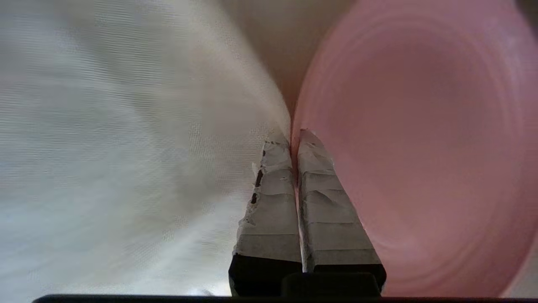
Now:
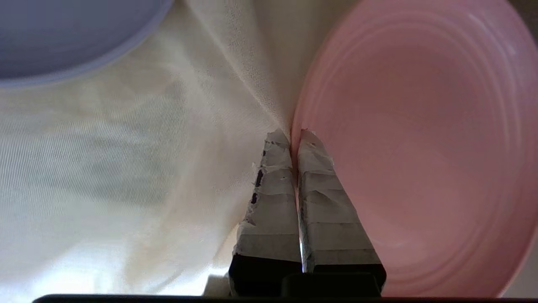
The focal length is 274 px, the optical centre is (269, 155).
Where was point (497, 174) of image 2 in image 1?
out of view
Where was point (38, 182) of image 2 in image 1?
out of view
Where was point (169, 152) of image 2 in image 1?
[60, 228]
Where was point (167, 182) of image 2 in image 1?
[68, 271]
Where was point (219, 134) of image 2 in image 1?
[144, 186]
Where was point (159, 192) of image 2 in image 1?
[55, 287]
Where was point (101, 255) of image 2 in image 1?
out of view
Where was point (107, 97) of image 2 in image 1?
out of view
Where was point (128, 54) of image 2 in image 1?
out of view
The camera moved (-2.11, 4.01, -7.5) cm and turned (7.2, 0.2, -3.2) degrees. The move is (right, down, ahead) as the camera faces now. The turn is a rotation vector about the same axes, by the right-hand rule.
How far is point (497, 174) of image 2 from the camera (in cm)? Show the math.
In image 1: out of view, so can't triangulate
Depth ~ 20.1 cm
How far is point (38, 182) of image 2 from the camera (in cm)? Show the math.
In image 1: out of view, so can't triangulate
Depth ~ 14.8 cm
